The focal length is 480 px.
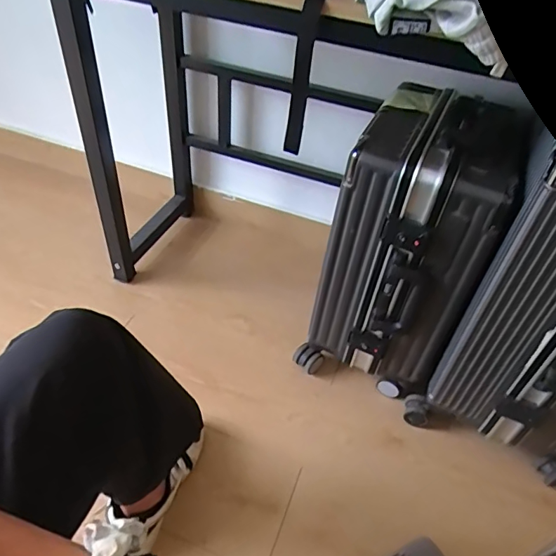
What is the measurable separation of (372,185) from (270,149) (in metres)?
0.518

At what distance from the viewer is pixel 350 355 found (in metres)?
0.968

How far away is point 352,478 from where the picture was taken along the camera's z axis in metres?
0.910

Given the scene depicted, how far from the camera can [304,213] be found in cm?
128.8

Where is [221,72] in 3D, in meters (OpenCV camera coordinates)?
(-0.123, -0.448, 1.042)

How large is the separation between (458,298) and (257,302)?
52.4cm

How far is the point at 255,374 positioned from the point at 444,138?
614 millimetres

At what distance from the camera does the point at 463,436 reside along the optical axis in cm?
96.2

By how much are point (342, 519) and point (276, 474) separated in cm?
14.0

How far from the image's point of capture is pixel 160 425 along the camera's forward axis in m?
0.642

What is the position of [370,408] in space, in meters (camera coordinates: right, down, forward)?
(0.194, 0.274, 1.006)

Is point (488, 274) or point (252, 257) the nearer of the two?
point (488, 274)

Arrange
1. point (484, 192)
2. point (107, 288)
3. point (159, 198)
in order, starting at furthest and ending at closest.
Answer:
point (159, 198), point (107, 288), point (484, 192)

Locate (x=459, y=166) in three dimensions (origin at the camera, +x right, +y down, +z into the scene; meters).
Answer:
(0.259, -0.160, 0.682)

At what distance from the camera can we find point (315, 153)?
115.6 centimetres

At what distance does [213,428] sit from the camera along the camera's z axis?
0.934 m

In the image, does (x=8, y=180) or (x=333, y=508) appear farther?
(x=8, y=180)

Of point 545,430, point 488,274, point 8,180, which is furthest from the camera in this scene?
point 8,180

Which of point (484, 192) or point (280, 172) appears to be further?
point (280, 172)

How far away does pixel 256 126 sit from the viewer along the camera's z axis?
1.140 metres

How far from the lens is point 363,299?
0.865 meters

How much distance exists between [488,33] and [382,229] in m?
0.310

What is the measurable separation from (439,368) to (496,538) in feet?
0.967
